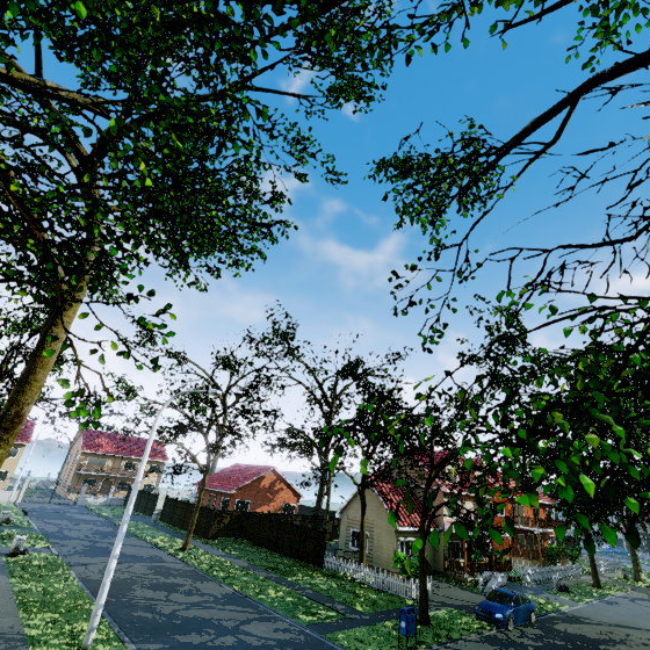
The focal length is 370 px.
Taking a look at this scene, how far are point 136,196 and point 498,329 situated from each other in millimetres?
16765

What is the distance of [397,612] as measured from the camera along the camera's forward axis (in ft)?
66.0

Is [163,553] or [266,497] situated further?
[266,497]

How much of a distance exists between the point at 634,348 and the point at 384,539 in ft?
98.0

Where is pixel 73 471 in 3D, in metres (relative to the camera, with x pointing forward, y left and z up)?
(60.01, 38.41, -22.38)

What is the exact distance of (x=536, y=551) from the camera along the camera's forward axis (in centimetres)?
4017

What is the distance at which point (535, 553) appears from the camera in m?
39.9

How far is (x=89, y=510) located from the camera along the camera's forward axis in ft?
155

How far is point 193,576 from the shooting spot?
23170 millimetres

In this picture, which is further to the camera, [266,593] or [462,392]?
[266,593]

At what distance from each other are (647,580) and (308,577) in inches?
1652

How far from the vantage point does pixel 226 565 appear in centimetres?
2628

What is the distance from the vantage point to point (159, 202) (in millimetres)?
15618

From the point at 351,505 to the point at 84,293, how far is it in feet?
85.8

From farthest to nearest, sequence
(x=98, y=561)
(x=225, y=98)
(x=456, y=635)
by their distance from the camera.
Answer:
(x=98, y=561), (x=456, y=635), (x=225, y=98)

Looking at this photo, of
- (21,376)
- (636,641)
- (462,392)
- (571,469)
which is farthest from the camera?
(636,641)

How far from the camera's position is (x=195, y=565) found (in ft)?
83.8

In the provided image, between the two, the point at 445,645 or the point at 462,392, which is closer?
the point at 462,392

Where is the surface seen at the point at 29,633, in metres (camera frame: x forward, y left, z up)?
(13.60, 10.00, -10.44)

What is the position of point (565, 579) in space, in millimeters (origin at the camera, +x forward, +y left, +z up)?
(35459, -23001, -24103)

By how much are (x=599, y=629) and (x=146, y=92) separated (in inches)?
1252

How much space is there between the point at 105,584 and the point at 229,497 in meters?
35.0

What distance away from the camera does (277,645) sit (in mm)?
14770
